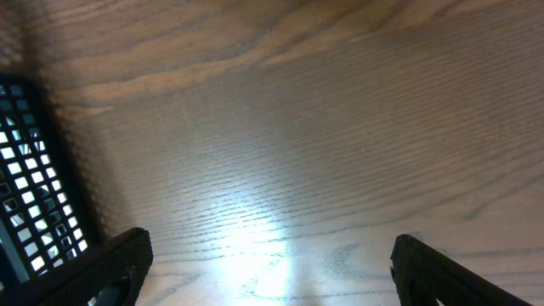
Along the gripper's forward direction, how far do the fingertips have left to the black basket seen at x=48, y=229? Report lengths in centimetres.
Around 10.3 centimetres to go.
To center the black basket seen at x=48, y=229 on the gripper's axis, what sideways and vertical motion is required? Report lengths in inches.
The gripper should go 7.1 inches to the left and 3.1 inches down.
